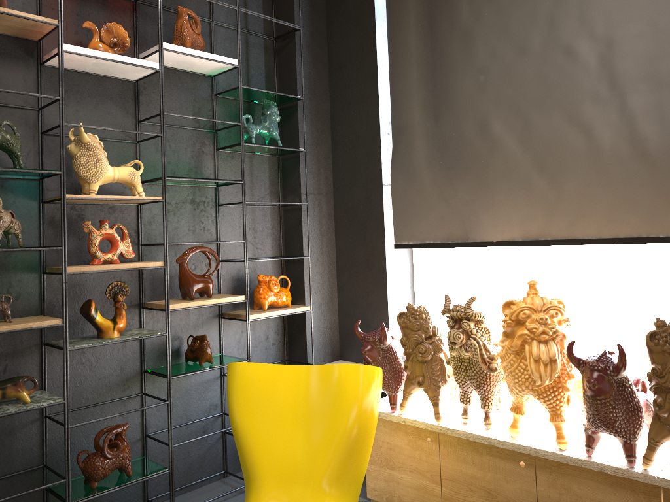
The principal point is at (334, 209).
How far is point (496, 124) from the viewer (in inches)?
122

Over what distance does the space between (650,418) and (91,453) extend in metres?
2.43

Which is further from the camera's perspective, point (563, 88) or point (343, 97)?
point (343, 97)

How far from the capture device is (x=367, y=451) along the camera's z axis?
2.25 m

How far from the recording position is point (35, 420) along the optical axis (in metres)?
2.69

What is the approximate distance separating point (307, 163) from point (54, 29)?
5.50 feet

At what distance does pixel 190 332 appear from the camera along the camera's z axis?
3.30 metres

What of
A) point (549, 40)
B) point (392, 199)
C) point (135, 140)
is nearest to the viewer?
point (549, 40)

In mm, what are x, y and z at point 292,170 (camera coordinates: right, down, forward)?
(-277, -255, 3797)

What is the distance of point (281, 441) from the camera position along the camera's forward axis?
2.25 metres

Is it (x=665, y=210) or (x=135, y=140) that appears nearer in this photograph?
(x=665, y=210)

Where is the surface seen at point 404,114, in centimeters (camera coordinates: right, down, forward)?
(42, -58, 354)

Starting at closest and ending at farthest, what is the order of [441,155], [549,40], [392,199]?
[549,40]
[441,155]
[392,199]

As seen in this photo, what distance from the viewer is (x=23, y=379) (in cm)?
251

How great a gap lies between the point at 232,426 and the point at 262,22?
2.60 m

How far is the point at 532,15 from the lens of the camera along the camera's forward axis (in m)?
2.96

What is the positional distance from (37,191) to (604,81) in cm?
274

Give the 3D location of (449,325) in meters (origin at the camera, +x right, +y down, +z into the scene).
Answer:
(0.50, 0.51, 2.53)

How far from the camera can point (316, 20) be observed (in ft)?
12.9

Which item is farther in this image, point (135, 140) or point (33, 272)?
point (135, 140)

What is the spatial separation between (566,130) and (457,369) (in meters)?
1.28

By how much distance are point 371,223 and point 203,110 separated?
4.12 ft

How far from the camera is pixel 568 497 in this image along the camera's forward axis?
221cm
